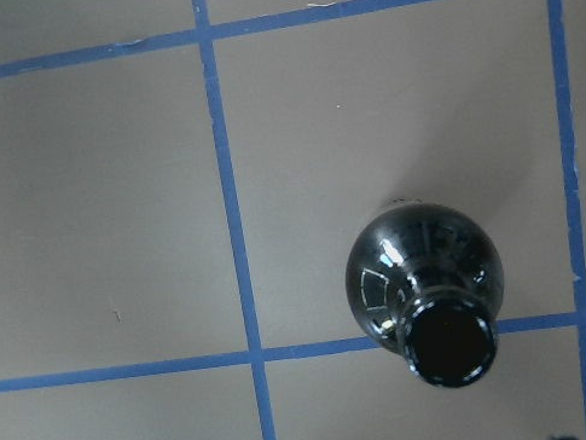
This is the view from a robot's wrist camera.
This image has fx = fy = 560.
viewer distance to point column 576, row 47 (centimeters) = 36.9
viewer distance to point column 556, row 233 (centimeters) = 38.2
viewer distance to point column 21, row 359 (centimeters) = 45.4
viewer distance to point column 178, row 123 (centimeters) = 41.7
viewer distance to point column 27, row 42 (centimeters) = 42.8
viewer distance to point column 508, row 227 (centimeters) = 38.7
